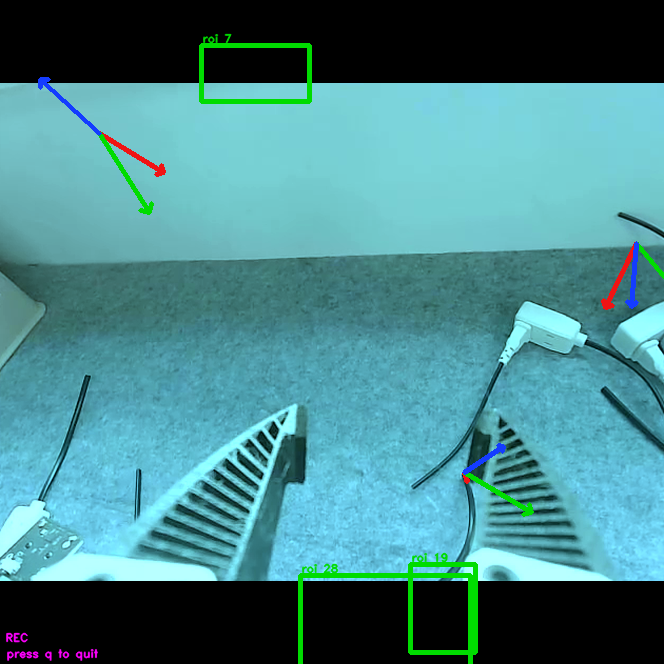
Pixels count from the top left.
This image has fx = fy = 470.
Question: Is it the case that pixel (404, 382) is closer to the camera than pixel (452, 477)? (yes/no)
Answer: No

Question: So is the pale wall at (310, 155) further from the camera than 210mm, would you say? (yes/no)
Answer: Yes

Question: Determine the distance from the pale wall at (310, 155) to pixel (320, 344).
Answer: Roughly 176mm

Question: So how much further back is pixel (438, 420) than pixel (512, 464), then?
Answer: Roughly 288mm

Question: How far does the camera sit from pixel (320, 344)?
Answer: Roughly 468mm

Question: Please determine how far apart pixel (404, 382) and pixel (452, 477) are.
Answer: Roughly 93mm

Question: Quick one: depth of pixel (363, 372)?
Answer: Roughly 437mm

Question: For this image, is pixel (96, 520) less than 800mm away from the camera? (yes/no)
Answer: Yes

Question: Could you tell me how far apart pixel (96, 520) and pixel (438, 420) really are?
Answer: Roughly 309mm

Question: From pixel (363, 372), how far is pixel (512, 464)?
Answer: Roughly 334mm

